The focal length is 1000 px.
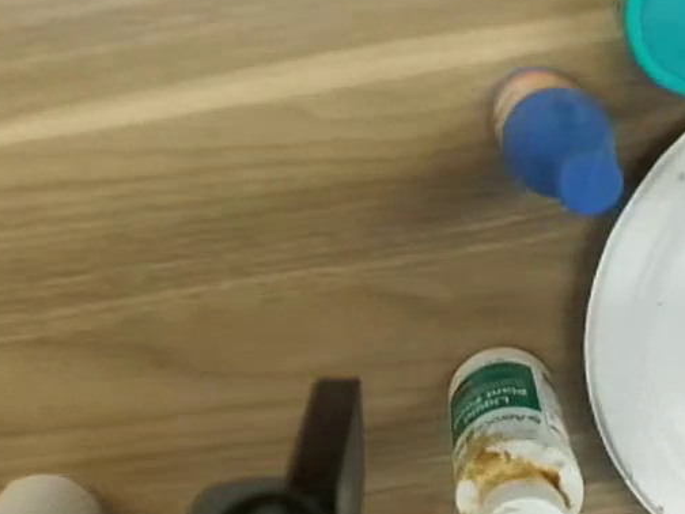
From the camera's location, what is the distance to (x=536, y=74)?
0.331 metres

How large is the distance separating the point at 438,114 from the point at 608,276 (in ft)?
0.274

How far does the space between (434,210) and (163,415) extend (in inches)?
5.25

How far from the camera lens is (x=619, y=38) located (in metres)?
0.339

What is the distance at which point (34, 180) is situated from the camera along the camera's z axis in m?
0.369

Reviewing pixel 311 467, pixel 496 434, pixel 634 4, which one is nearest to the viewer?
pixel 311 467

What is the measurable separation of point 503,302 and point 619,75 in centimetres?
9.3

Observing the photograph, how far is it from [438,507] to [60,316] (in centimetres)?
16.5

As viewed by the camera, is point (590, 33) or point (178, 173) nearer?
point (590, 33)

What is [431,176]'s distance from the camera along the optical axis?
0.359m

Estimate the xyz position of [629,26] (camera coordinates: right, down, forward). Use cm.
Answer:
(8.3, -6.7, 28.4)

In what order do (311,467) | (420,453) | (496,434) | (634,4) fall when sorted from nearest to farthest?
(311,467) → (634,4) → (496,434) → (420,453)

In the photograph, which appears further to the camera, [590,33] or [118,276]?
[118,276]

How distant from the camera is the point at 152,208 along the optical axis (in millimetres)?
370

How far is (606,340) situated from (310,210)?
0.118 meters

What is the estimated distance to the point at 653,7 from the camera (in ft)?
0.942

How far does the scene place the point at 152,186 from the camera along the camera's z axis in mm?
367

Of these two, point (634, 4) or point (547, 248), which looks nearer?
point (634, 4)

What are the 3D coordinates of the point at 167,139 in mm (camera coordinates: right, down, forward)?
(-61, -41, 362)

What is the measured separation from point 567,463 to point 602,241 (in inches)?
3.65

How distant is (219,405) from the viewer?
393 mm

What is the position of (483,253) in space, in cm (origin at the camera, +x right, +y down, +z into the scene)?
(5.2, -0.1, 36.7)

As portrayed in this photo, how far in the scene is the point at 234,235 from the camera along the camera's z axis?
1.218ft
